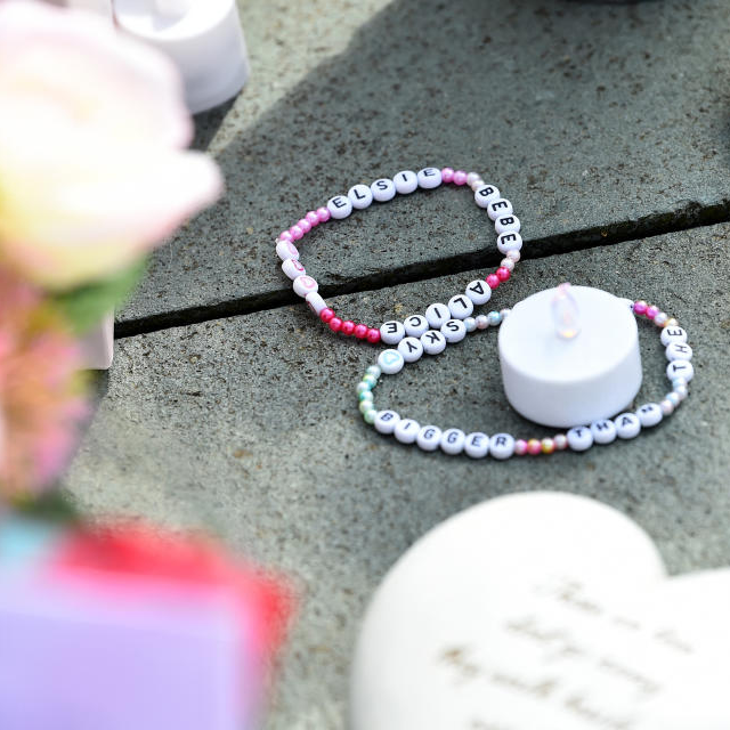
The white candle at x=570, y=361: how wide?
=> 4 centimeters
How long is the beaded bracelet at x=534, y=446?
=> 9 centimeters
Distance of the beaded bracelet at x=534, y=446 from the lens?
=> 54 centimeters
